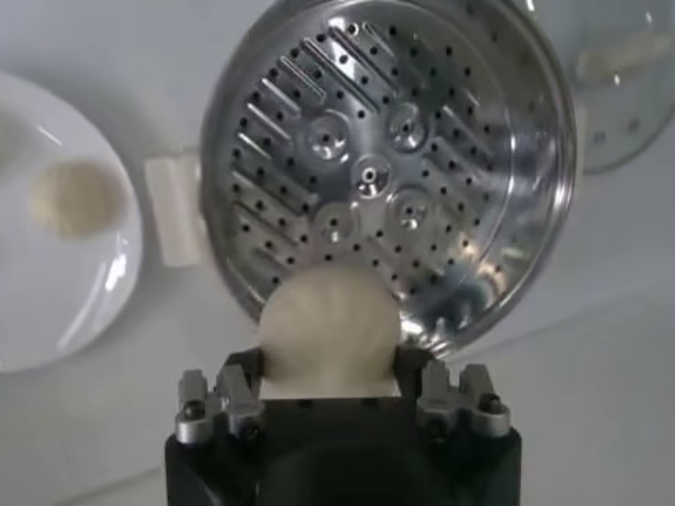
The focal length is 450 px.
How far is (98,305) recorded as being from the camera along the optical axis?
19.62 inches

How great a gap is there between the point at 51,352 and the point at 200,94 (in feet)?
1.10

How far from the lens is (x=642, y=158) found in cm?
65.1

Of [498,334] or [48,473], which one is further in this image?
[498,334]

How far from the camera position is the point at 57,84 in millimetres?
450

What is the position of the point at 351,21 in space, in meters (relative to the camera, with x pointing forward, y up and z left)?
(0.367, 0.186, -0.011)

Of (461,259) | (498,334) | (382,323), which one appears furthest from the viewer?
(498,334)

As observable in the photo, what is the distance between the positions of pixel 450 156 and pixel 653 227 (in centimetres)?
45.7

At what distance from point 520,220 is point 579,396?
16.83 inches

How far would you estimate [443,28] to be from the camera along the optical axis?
386mm

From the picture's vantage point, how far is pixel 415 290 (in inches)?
16.87

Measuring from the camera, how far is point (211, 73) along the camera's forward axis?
19.19 inches

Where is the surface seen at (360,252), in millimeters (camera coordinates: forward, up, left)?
(417, 0, -21)

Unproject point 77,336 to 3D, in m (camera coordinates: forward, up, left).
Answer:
(0.499, -0.095, 0.296)

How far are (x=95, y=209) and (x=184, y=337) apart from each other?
0.600ft

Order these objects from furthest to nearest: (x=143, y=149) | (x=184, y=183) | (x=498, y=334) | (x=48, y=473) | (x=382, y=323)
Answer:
(x=498, y=334) → (x=48, y=473) → (x=143, y=149) → (x=184, y=183) → (x=382, y=323)

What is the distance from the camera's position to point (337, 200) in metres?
0.40

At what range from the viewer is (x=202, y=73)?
0.48 m

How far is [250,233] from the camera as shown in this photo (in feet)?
1.28

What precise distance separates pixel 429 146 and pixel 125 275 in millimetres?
351

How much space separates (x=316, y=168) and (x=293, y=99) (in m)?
0.06

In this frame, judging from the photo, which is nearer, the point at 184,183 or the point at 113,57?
the point at 184,183

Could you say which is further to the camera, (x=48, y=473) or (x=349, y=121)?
(x=48, y=473)
